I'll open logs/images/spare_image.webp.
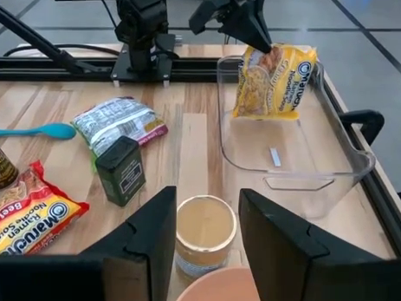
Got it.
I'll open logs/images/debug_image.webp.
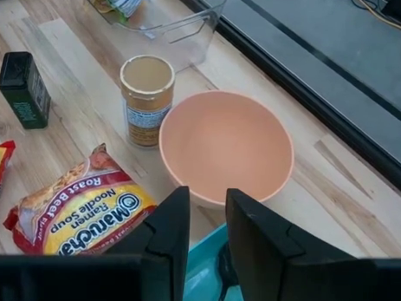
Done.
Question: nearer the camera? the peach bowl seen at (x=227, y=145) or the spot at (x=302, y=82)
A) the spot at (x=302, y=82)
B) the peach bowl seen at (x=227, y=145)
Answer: B

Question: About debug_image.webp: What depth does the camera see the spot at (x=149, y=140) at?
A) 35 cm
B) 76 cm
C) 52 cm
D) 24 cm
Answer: A

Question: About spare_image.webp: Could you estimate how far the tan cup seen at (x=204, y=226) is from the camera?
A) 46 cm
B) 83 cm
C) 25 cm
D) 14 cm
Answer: C

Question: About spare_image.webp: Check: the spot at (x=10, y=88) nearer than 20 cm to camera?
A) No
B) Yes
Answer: A

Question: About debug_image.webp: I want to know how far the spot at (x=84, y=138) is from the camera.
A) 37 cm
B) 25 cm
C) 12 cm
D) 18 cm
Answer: A

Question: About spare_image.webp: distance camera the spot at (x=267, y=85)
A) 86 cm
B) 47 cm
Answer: B

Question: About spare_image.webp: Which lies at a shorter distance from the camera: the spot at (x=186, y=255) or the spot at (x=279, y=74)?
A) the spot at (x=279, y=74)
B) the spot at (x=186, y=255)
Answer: B

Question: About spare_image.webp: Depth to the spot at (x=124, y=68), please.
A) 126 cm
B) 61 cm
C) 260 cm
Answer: B

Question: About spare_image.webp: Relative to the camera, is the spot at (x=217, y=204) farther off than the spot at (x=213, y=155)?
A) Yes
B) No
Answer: B

